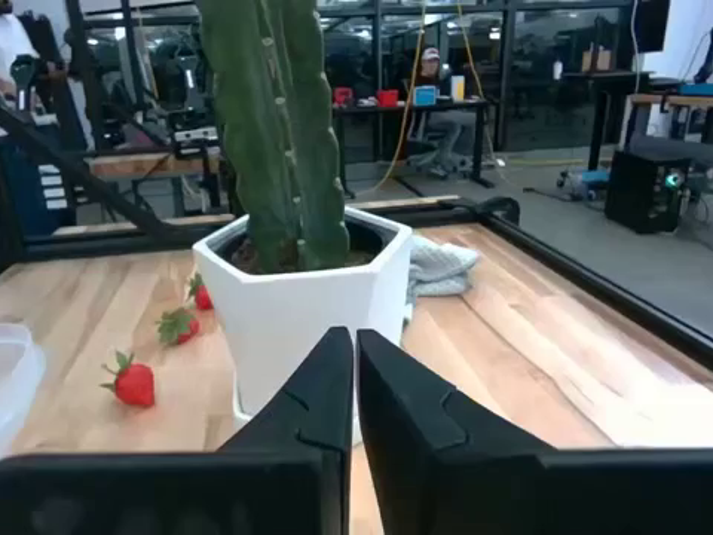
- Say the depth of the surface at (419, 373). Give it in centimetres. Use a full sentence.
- From where the picture was taken, the surface at (419, 373) is about 8.4 cm away.
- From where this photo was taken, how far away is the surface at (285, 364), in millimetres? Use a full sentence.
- In camera coordinates, the surface at (285, 364) has a depth of 291 mm.
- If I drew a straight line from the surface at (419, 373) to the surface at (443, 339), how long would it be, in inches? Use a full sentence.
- The 3D distance between the surface at (419, 373) and the surface at (443, 339) comes to 15.3 in.
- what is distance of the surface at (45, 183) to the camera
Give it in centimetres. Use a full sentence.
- The surface at (45, 183) has a depth from the camera of 154.4 cm.
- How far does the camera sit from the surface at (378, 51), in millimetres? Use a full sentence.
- The estimated depth of the surface at (378, 51) from the camera is 4279 mm.
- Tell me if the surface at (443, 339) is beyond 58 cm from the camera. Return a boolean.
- false
